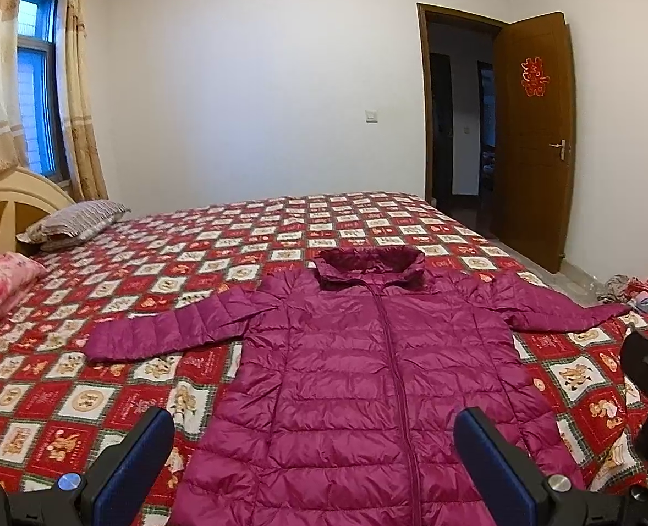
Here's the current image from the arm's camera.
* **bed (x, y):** (34, 417)
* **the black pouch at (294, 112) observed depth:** Black pouch not found
